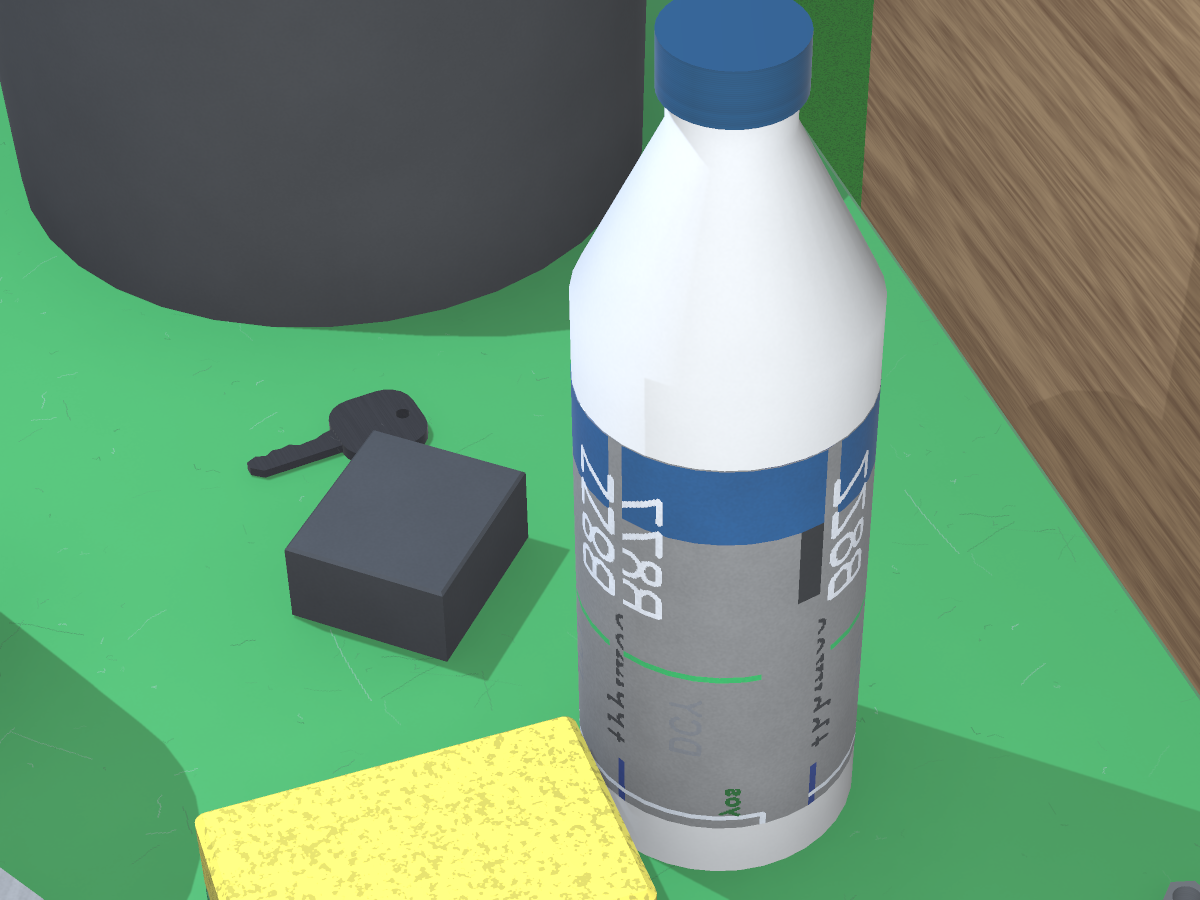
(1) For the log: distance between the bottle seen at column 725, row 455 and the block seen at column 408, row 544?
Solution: It comes to 153 mm.
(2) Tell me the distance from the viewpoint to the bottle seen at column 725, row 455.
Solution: The camera is 539 mm from the bottle seen at column 725, row 455.
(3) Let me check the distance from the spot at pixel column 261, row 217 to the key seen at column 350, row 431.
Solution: My estimate is 66 mm.
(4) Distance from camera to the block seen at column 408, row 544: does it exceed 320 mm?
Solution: Yes.
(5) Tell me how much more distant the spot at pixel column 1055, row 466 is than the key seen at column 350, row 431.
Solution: 528 mm behind.
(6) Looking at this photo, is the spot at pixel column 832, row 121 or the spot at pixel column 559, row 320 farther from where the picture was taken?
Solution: The spot at pixel column 832, row 121, by depth.
